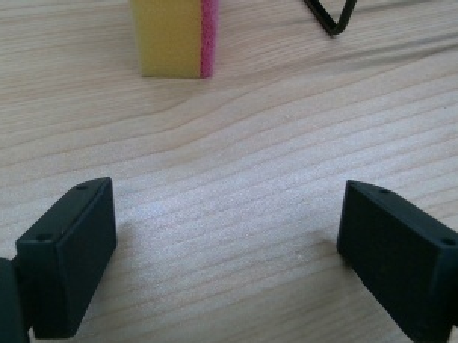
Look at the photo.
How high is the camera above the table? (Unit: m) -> Approx. 0.104 m.
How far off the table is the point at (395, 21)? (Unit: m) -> Approx. 0.000 m.
